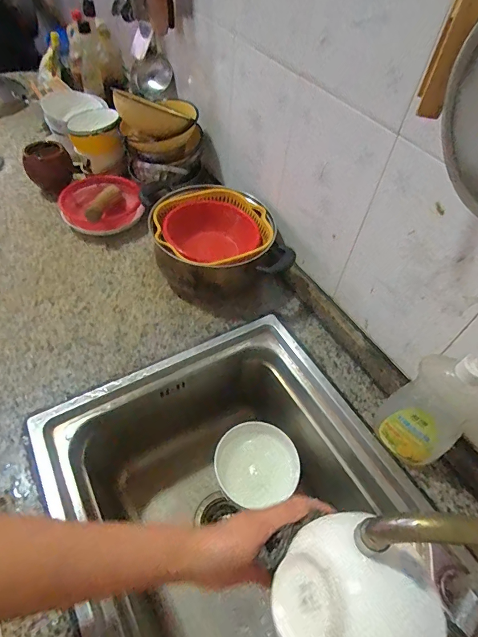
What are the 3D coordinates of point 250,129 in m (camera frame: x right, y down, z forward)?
(0.022, -0.376, 0.745)

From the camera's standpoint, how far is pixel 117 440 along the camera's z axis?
0.758m

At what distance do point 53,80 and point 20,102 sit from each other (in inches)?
4.74

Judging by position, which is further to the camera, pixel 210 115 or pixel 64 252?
pixel 210 115

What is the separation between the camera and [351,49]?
1.524 ft

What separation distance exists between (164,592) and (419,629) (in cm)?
46.0

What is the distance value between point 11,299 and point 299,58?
654 mm

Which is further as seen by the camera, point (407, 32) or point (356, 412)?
point (356, 412)

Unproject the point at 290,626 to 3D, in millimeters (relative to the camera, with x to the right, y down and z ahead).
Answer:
(39, 232, 282)

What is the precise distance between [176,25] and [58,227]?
0.503 m

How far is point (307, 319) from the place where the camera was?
728 mm

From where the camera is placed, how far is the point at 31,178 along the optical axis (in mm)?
966

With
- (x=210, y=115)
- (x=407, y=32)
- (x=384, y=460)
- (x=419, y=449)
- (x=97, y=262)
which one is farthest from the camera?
(x=210, y=115)

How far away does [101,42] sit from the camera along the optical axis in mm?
1023

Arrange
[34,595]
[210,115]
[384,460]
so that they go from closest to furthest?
[34,595] < [384,460] < [210,115]

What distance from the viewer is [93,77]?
1.109m

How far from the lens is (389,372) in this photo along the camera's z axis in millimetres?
614

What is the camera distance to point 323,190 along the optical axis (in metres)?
0.612

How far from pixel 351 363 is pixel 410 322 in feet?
0.489

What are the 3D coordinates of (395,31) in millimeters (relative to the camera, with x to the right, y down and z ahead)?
(171, -315, 411)

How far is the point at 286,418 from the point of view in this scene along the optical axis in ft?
2.530

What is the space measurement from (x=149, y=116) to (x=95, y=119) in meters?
0.220

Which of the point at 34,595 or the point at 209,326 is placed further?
the point at 209,326
